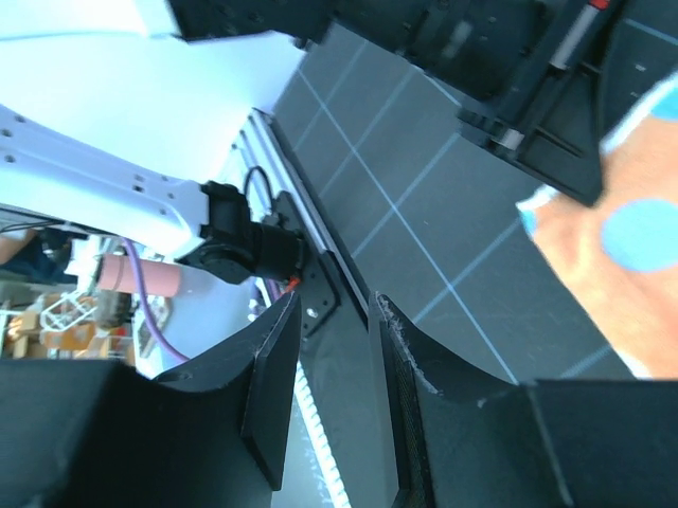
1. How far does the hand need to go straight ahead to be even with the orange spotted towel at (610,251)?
Approx. 0.081 m
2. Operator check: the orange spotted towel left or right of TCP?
Right
